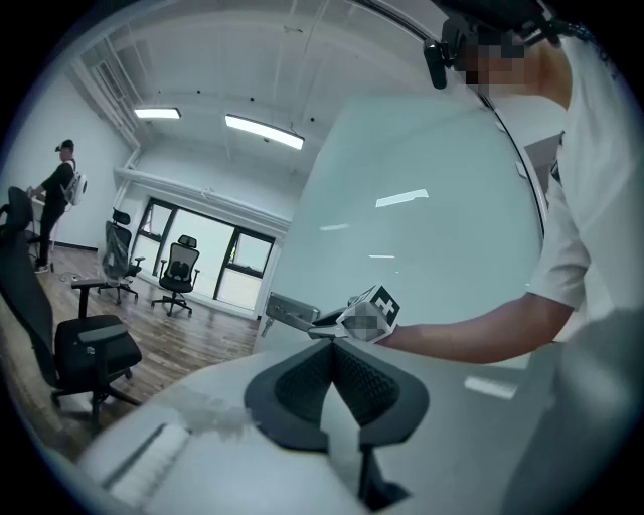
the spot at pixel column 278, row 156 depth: 2.33 metres
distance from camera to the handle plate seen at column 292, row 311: 0.38 metres
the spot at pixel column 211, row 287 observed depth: 2.43 metres
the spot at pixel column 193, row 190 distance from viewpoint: 1.90 metres
